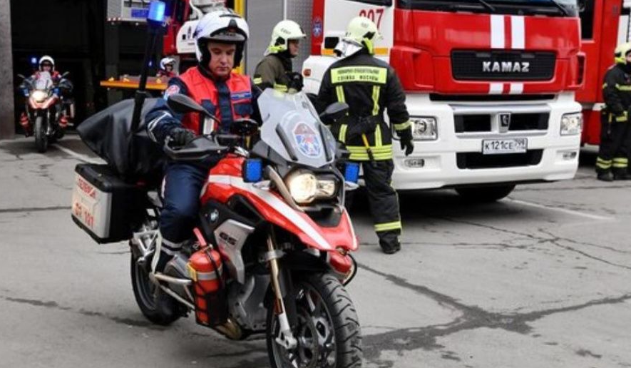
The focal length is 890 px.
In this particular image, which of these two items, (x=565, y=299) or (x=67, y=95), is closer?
(x=565, y=299)

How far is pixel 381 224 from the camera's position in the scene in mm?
7330

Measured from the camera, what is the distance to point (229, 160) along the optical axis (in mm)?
4166

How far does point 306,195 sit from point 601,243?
490 centimetres

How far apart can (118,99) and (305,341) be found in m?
17.6

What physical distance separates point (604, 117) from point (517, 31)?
440 centimetres

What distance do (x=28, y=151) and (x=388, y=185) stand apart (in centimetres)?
907

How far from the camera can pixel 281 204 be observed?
3.76 m

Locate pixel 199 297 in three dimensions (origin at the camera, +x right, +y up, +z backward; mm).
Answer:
(-547, -532, -4152)

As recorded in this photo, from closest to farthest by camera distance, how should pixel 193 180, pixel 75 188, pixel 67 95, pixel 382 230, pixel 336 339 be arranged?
pixel 336 339, pixel 193 180, pixel 75 188, pixel 382 230, pixel 67 95

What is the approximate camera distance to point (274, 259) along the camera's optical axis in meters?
3.85

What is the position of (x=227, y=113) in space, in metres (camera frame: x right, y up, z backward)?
(-0.46, 0.37, -4.59)

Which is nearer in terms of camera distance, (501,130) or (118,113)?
(118,113)

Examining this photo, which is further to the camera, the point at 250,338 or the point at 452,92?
the point at 452,92

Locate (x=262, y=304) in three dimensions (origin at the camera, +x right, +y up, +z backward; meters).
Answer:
(-0.25, -0.57, -4.14)

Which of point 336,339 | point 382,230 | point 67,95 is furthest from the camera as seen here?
point 67,95

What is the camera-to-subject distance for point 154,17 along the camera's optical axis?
4.00 m

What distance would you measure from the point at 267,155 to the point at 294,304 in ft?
2.19

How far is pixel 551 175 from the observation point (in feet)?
29.1

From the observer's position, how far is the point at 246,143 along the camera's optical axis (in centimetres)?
434

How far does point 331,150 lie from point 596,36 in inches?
422

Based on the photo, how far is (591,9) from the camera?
44.3ft

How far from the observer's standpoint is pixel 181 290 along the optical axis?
14.7 feet
